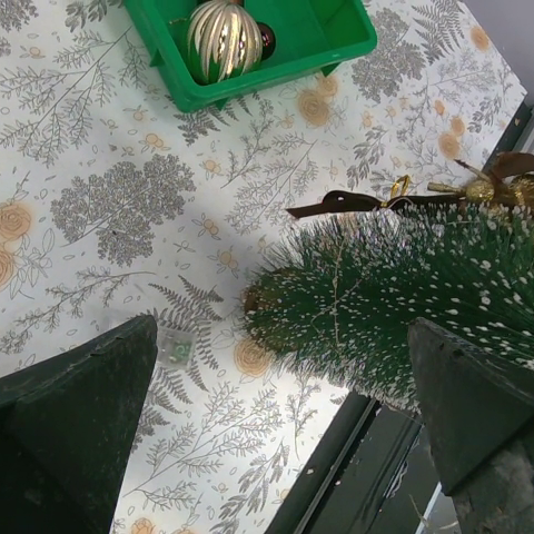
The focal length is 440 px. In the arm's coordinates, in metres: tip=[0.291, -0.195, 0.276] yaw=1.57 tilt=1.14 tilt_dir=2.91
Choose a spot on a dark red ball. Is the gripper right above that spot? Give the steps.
Dark red ball: at (267, 33)
Where the gripper would land: (146, 348)
Offset right in the image ≈ 0.087 m
Offset up in the image ≈ 0.318 m
Image right, in the arm's axes = (cos(yaw), sin(yaw)) = (cos(1.57), sin(1.57)) = (0.001, 1.000)
Image up, in the arm's axes = (-sin(yaw), cos(yaw)) = (-1.000, 0.001)
Move = offset right · image right + offset up · image up = 0.087 · (0.001, 1.000) + 0.318 · (-1.000, 0.001) = (-0.318, 0.087) m
New position = tip + move = (0.291, -0.195) + (-0.318, 0.087) = (-0.027, -0.108) m
Distance to move = √((-0.318)² + 0.087²) = 0.330 m
Lined up (within 0.02 m)? 0.330 ≥ 0.02, so no
